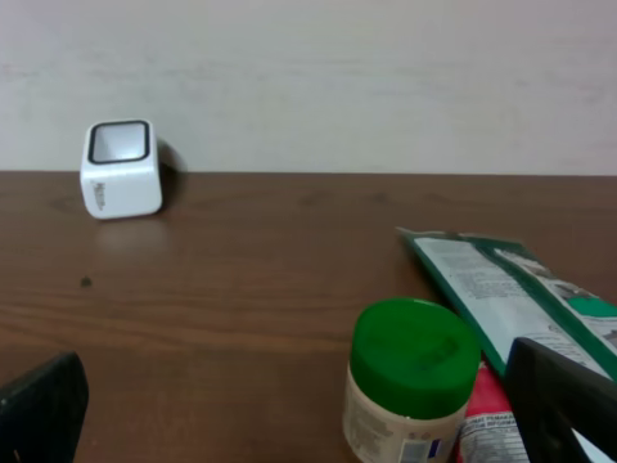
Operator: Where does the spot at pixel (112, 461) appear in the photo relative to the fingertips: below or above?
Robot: Below
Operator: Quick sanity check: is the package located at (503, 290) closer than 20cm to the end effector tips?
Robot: No
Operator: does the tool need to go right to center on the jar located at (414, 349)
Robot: Yes
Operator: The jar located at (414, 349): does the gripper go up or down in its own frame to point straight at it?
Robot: Down
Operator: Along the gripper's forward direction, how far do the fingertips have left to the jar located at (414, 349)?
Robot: Around 9.6cm
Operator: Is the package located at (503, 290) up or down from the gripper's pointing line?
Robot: Down
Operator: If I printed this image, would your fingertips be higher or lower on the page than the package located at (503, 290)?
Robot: Lower
